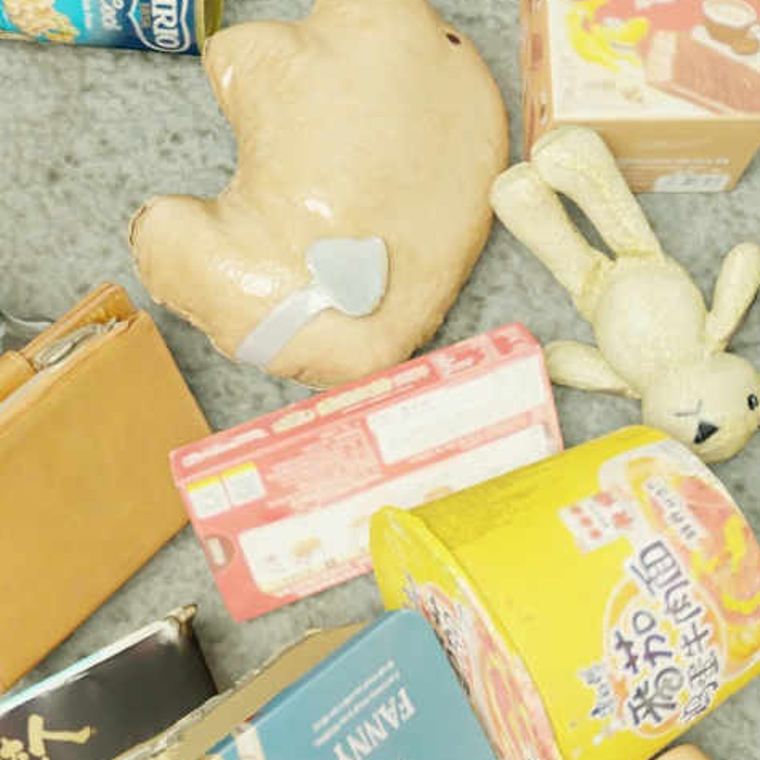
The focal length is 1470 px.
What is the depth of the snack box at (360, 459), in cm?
59.4
